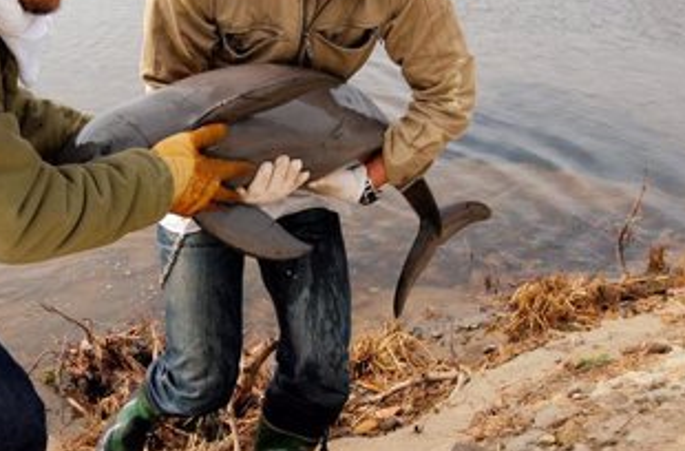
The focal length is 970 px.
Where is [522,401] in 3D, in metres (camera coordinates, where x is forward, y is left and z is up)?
(3.95, -0.69, -0.69)

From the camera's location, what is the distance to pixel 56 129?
8.31ft

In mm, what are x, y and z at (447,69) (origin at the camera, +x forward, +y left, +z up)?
(3011, -309, 471)

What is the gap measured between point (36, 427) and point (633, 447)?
1.97m

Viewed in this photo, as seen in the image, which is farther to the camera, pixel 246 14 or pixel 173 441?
pixel 173 441

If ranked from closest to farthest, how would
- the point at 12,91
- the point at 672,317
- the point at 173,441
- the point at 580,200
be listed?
the point at 12,91 → the point at 173,441 → the point at 672,317 → the point at 580,200

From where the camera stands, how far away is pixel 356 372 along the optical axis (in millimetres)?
4494

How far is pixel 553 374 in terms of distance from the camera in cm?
420

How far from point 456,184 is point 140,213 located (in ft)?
15.6

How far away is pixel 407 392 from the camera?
168 inches

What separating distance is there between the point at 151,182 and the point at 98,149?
54 centimetres

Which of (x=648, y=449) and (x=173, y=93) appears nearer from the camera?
(x=173, y=93)

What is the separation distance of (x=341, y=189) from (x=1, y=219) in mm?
1392

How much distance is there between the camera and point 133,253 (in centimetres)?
552

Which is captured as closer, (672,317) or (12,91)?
(12,91)

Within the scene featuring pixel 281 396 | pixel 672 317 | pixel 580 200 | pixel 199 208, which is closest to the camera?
pixel 199 208

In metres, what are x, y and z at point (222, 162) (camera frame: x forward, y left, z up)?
(2.60, 0.33, 0.17)

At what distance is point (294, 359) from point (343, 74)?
89cm

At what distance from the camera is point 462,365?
446 centimetres

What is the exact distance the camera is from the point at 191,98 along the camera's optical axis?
2.67 m

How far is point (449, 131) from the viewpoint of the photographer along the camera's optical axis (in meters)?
3.03

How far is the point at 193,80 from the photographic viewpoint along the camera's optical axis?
107 inches

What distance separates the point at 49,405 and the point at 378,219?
2.51m
